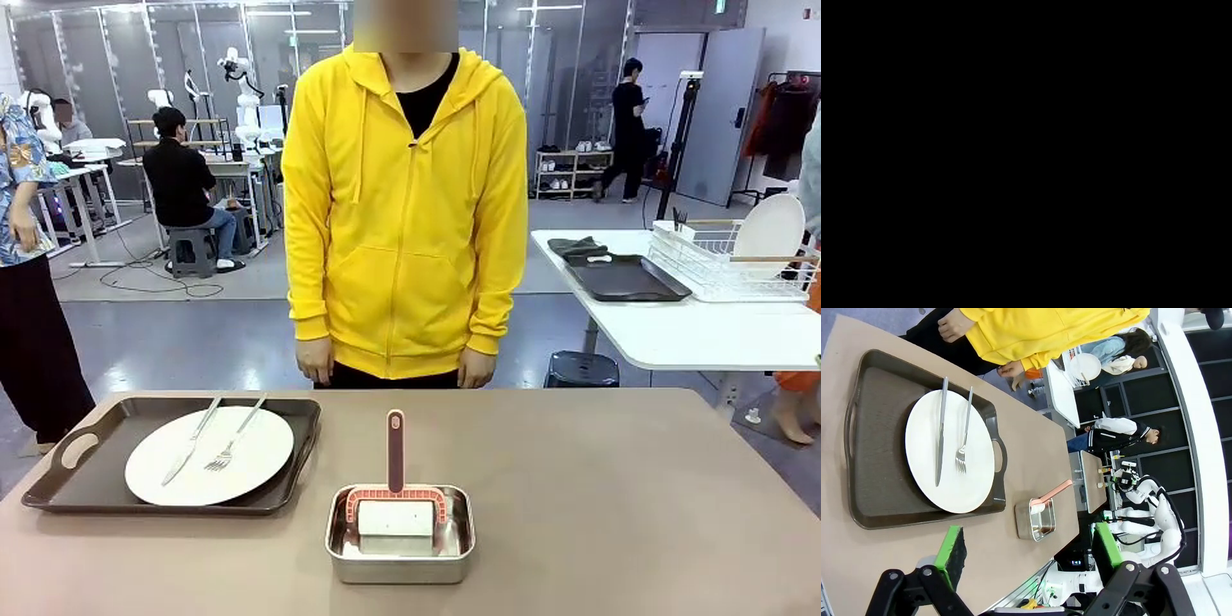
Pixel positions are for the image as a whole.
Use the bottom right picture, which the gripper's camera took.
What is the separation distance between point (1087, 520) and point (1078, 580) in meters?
1.15

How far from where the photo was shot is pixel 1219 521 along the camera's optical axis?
2889 millimetres

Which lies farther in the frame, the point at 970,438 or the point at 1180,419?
the point at 1180,419

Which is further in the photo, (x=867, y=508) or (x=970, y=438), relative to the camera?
(x=970, y=438)

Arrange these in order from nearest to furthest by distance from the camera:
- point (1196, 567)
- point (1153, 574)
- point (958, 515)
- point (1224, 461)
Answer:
point (1153, 574)
point (958, 515)
point (1224, 461)
point (1196, 567)

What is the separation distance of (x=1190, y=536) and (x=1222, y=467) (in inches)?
54.15

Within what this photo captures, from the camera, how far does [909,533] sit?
34.8 cm

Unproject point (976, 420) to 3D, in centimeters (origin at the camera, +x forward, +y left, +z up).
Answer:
(53.4, 11.7, 10.6)

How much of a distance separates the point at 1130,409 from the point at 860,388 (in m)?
4.16

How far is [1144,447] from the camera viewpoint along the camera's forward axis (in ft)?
12.14

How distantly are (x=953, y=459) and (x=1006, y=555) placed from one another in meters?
0.30

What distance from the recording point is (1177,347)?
10.031 feet

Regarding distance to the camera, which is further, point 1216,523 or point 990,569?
point 1216,523

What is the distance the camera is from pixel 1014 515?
2.162 feet

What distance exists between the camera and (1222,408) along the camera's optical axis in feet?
9.24

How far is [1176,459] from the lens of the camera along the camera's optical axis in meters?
3.44

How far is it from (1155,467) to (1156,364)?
6.031ft

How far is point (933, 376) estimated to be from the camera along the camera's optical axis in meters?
0.42

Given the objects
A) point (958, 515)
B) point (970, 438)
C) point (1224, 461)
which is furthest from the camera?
point (1224, 461)

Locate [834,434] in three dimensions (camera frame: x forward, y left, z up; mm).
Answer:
(251, 275, 44)

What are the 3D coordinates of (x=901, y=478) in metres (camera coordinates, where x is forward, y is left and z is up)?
(0.355, 0.210, -0.023)

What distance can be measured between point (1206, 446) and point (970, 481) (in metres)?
3.96

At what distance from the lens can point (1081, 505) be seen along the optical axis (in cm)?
204.0
